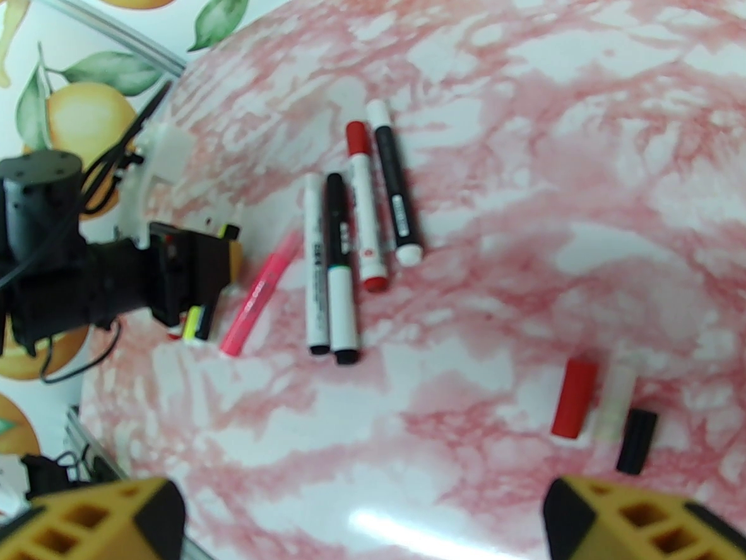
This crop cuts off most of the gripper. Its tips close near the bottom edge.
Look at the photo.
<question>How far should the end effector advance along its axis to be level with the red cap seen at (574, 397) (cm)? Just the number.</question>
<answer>8</answer>
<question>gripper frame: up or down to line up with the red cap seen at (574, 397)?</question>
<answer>down</answer>
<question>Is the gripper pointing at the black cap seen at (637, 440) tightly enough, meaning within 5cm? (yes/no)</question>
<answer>no</answer>
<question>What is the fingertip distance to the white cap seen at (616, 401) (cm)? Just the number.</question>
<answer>14</answer>
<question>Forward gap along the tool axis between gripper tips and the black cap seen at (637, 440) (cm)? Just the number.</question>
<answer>5</answer>
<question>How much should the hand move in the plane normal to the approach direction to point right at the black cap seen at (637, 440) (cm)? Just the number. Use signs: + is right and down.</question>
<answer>[12, 4]</answer>
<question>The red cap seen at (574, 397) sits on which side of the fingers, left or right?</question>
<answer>right</answer>
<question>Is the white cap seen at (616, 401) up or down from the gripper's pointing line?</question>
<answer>down</answer>
